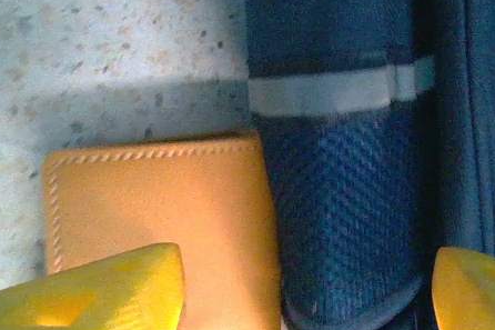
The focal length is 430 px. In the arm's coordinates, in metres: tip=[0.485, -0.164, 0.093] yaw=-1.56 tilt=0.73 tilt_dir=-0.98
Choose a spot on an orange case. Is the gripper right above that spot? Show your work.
Orange case: pixel (159, 200)
Going straight down, the gripper lands at: (206, 205)
Error right in the image ≈ -0.014 m
Error up in the image ≈ 0.004 m
Image right, in the arm's axes = (cos(yaw), sin(yaw)) = (cos(-1.56), sin(-1.56)) = (0.011, -1.000)
Image up, in the arm's axes = (-sin(yaw), cos(yaw)) = (1.000, 0.011)
Move = error right · image right + error up · image up = -0.014 · (0.011, -1.000) + 0.004 · (1.000, 0.011) = (0.004, 0.014) m
Target = tip + move = (0.485, -0.164) + (0.004, 0.014) = (0.489, -0.150) m
Length of the move = √(0.004² + 0.014²) = 0.015 m
Lined up (within 0.02 m)? 0.015 < 0.02, so yes
